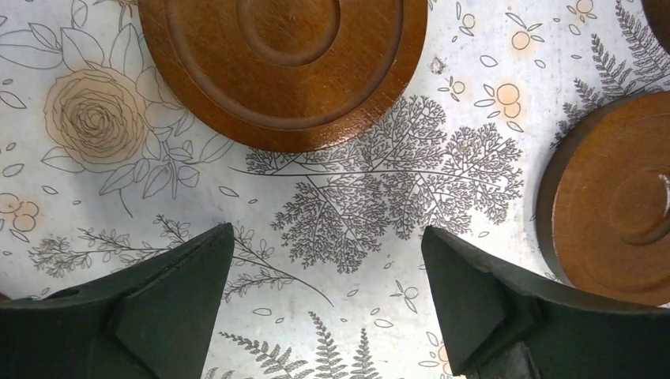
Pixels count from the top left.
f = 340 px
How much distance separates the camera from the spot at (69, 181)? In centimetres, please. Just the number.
14.0
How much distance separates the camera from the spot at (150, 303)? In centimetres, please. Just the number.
7.8
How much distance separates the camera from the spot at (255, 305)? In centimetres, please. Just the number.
16.0
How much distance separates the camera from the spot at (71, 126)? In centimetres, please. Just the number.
13.7
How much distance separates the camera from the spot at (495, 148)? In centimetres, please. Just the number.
16.1
